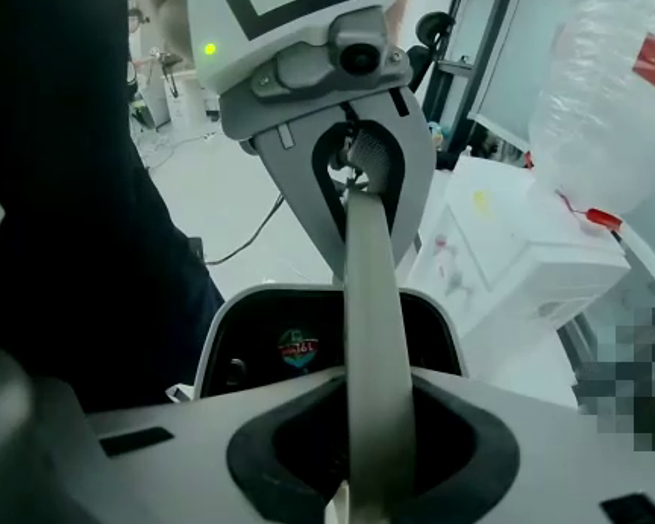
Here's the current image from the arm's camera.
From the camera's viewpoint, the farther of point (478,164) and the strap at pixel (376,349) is point (478,164).
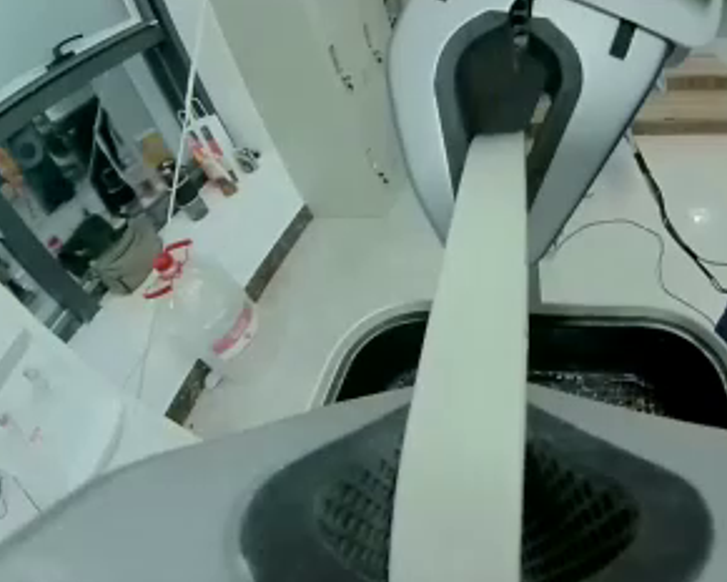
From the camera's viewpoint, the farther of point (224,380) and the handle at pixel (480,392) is point (224,380).
